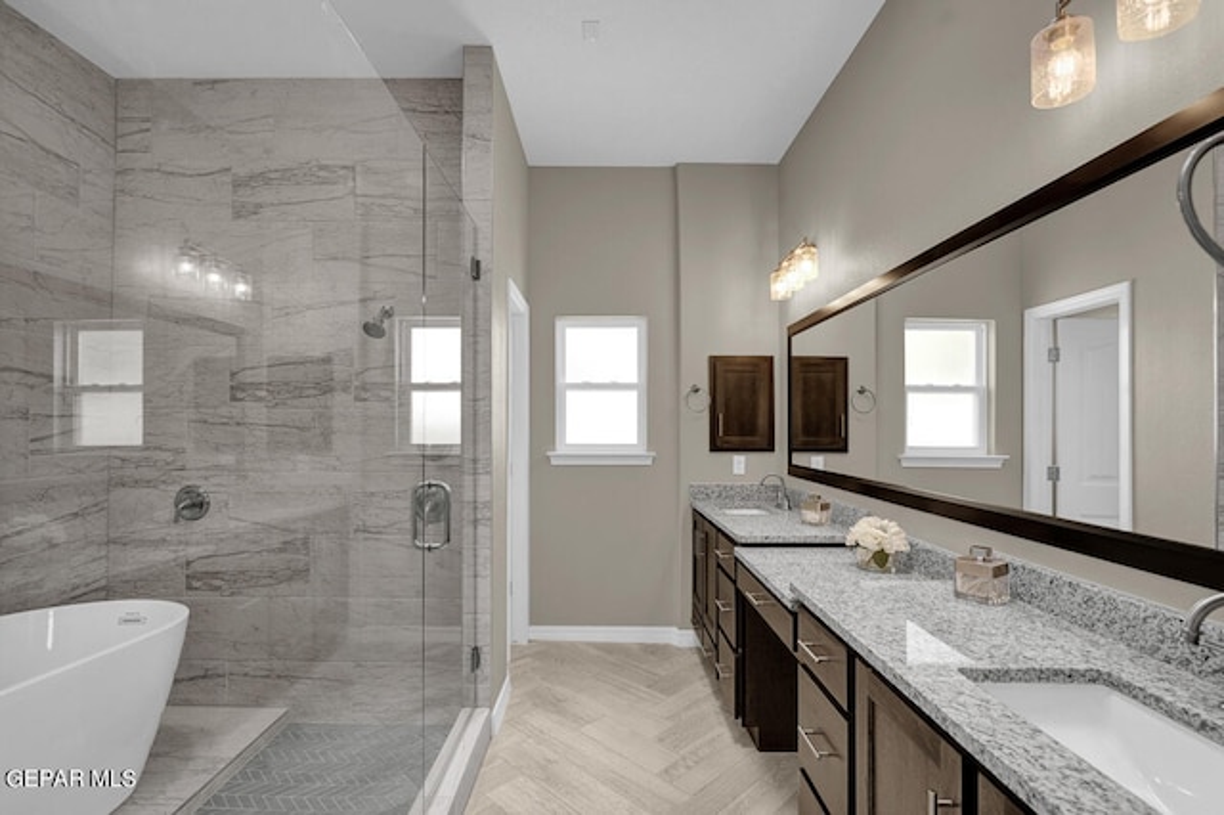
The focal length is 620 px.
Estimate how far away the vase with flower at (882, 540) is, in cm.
206.4
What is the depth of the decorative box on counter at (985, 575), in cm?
166.7
